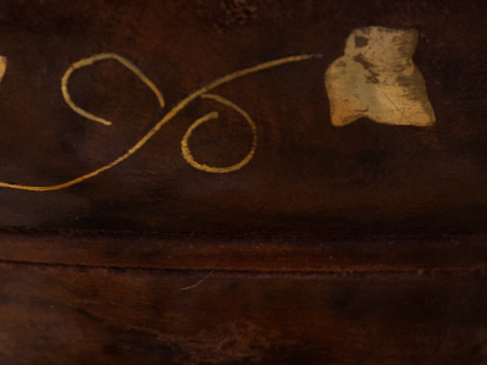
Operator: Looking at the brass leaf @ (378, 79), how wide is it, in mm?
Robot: 15 mm
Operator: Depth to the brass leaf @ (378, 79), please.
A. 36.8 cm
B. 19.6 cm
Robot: A
